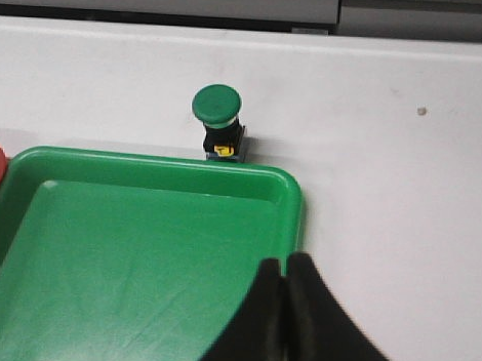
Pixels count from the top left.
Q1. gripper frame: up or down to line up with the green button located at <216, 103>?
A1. It's down in the gripper's frame.

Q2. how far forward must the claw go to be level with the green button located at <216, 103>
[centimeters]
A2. 27.9 centimeters along the approach axis.

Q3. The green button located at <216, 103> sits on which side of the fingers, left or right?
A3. Pretty sure it's left.

